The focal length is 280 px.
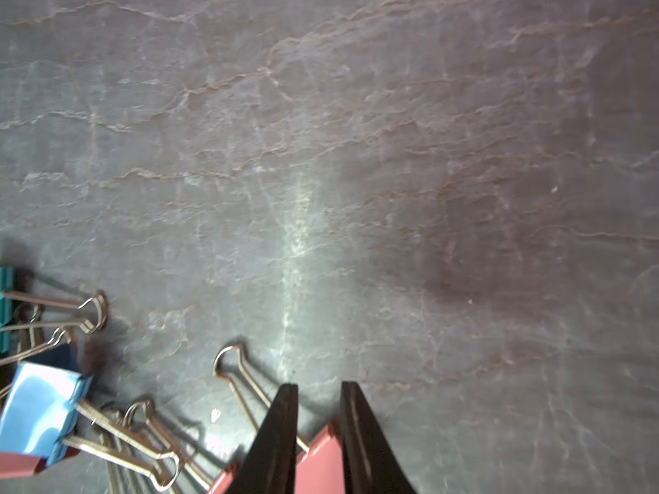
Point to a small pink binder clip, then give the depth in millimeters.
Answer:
(320, 462), 136 millimeters

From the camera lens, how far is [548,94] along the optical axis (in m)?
0.137

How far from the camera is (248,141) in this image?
159mm

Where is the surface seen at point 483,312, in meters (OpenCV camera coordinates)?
(0.074, 0.030, 0.139)

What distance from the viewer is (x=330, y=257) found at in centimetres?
15.1

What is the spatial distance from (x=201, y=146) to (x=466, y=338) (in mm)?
177

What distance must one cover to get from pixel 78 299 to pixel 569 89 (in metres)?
0.300

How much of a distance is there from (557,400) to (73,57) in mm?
340

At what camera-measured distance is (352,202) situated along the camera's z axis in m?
0.149

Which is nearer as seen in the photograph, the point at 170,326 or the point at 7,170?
the point at 170,326

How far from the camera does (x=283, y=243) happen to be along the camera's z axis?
155 millimetres

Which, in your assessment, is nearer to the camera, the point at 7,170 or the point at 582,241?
the point at 582,241

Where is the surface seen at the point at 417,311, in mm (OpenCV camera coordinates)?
(44, 31, 144)

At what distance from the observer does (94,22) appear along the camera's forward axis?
0.176 metres

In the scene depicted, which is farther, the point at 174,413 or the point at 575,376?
the point at 174,413

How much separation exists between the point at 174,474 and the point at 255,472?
0.150 m

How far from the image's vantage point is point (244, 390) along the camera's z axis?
6.16 inches

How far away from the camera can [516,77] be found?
13.9 cm

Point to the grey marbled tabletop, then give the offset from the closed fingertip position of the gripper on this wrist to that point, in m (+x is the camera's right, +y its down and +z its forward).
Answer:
(395,171), offset (0.038, -0.086, 0.051)
